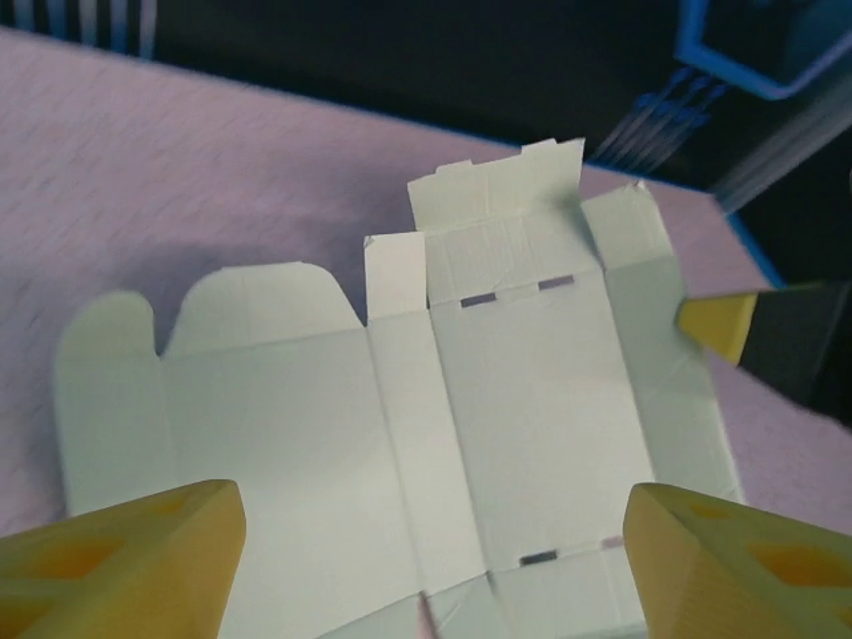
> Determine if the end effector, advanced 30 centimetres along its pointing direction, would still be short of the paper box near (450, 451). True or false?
False.
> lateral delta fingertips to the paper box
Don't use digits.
Right: one centimetre.
